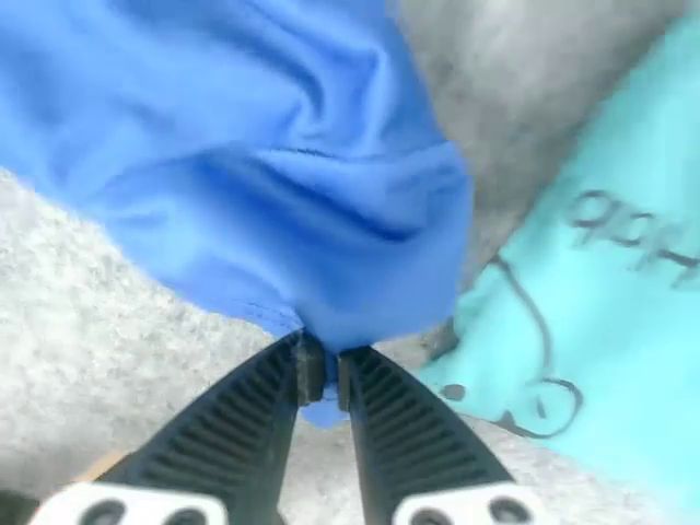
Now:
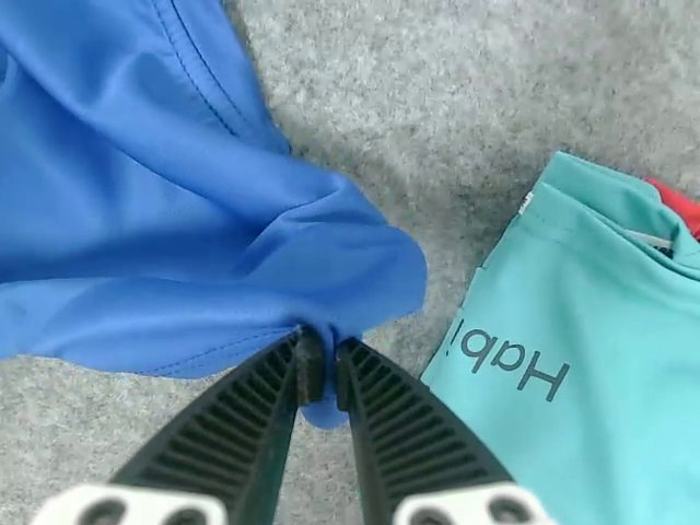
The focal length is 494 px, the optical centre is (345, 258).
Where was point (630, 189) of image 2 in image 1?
out of view
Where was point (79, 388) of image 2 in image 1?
[92, 251]
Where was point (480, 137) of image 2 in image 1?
out of view
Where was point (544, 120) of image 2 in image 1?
out of view
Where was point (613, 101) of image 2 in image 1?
out of view
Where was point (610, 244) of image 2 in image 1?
out of view
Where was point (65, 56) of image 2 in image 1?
out of view
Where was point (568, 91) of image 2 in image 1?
out of view
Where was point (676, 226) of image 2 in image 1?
out of view
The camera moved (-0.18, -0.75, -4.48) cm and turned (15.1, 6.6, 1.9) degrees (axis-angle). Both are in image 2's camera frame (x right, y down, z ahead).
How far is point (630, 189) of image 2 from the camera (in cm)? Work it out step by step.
Match in image 1: out of view, so can't triangulate
Depth ≈ 19.4 cm
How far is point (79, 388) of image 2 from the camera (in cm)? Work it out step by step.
Match in image 1: (92, 251)
Lens distortion: small
Without the rotation = (92, 251) rotated by (-15.1, -6.6, -1.9) degrees = (6, 399)
Parallax in x = 6 - 79 = -73 px
Pixels from centre = 6 - 345 = -339 px
Depth = (focal length * move right - pixels from centre * move ahead) / parallax = (494 * (-0.18) - (-339) * (-4.48)) / (-73) = (-88.92 - 1518.72) / (-73) = -1607.64 / (-73) = 22.0 cm
